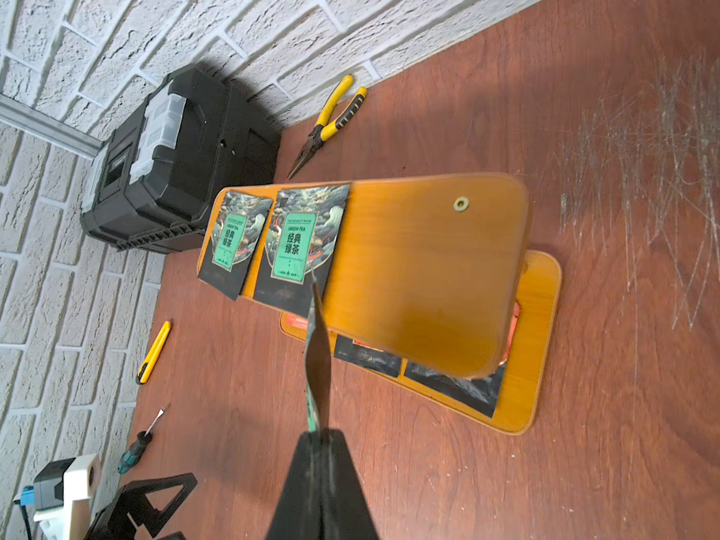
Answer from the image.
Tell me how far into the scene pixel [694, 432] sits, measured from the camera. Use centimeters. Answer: 22.1 cm.
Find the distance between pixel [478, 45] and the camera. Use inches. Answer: 14.5 in.
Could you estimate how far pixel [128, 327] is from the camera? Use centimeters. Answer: 70.8 cm.
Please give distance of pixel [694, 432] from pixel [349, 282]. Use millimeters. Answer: 226 mm.
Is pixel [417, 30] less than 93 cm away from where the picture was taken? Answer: Yes.
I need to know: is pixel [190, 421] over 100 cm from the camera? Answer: No.
